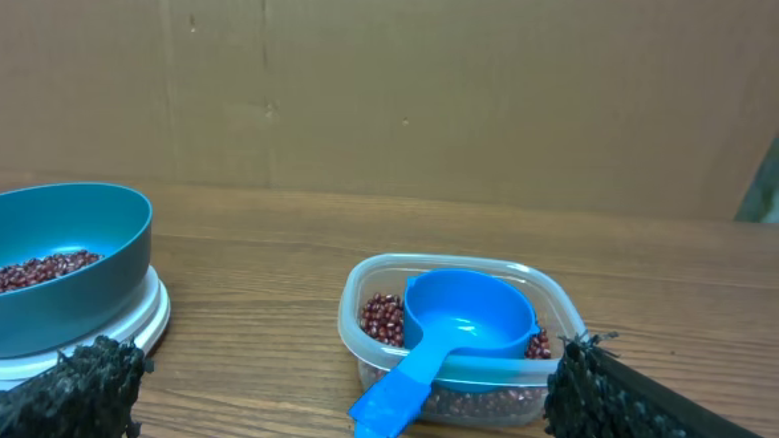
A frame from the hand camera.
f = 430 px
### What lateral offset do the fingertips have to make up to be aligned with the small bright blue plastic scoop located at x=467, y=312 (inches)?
3.5 in right

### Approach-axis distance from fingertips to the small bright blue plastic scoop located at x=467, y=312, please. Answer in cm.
19.4 cm

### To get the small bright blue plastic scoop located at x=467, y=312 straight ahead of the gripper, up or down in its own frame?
down

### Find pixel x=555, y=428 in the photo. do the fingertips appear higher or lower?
higher

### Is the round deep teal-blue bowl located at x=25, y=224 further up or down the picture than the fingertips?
up

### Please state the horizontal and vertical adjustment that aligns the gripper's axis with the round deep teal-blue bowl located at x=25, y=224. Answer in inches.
11.2 in left, 3.9 in down

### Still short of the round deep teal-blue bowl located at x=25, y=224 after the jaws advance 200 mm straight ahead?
yep

